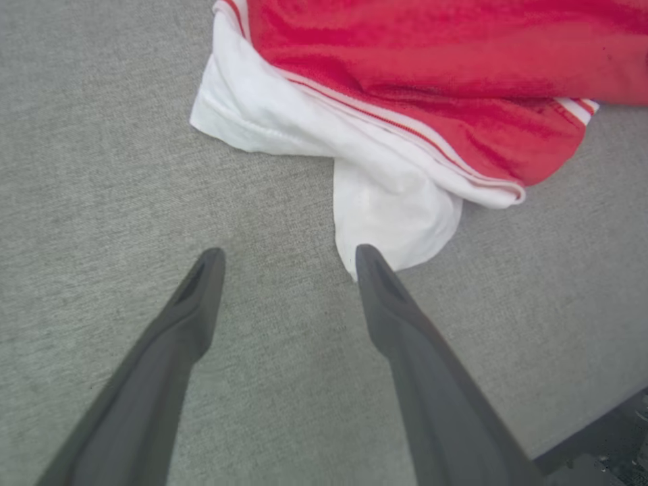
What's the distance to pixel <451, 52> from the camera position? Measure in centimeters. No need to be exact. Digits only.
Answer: 15
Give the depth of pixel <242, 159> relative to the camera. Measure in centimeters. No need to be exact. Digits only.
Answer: 15
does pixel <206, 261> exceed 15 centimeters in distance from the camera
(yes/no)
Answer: No.
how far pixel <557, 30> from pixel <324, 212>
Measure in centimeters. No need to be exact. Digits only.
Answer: 15
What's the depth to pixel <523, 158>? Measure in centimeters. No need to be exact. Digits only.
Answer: 16
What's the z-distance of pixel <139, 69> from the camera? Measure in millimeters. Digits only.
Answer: 150
